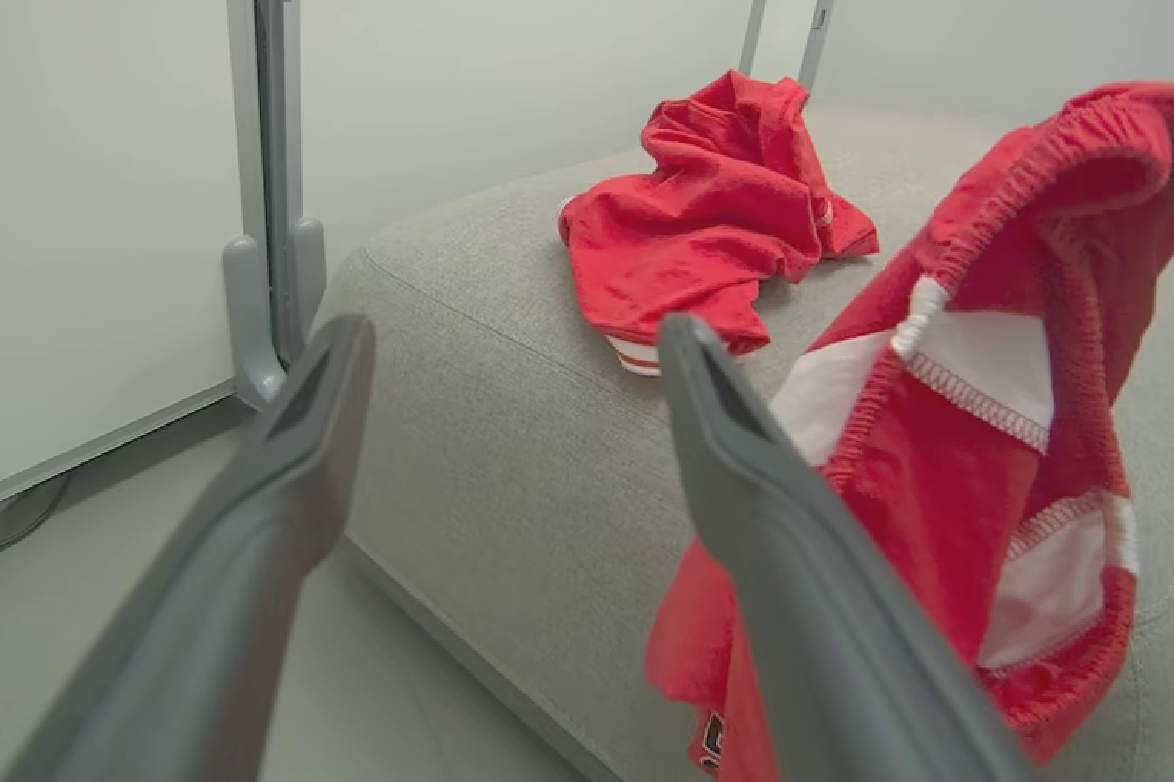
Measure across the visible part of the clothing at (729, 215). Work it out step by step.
Real span ≈ 16.6 cm
Edge pixels: (576, 291), (821, 170)
Span in pixels = √((821 - 576)² + (291 - 170)²) = 273 px
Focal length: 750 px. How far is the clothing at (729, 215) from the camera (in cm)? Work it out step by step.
Depth = focal length · real span / span in pixels = 750 · 16.6 / 273 = 45.6 cm
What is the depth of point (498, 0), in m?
0.927
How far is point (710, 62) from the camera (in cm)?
142.9
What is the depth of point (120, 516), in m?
0.725
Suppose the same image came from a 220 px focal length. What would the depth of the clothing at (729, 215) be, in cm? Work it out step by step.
Depth = focal length · real span / span in pixels = 220 · 16.6 / 273 = 13.4 cm
